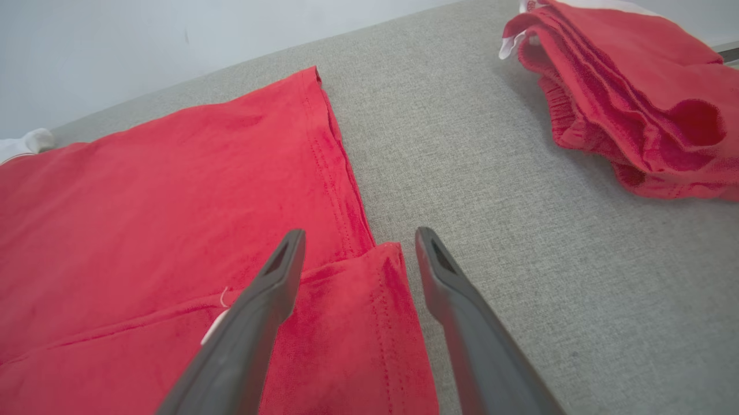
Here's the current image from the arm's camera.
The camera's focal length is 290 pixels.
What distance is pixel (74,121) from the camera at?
11.8 inches.
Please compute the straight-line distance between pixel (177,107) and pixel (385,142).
8.4 inches.
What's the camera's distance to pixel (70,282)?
6.4 inches.
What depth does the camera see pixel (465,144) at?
7.0 inches.
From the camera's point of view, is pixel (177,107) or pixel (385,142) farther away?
Pixel (177,107).
